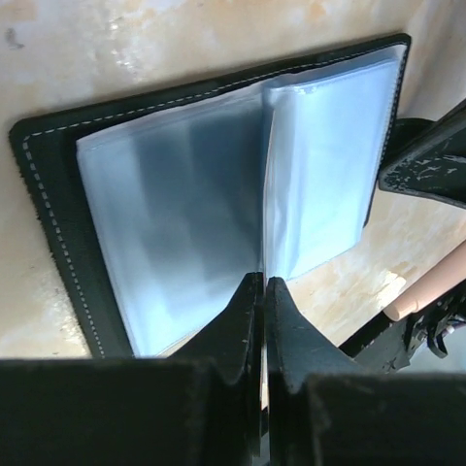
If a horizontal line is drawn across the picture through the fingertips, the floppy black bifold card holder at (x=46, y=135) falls above it.
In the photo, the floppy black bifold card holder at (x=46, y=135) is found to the left of the gripper.
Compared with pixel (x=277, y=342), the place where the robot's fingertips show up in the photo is higher.
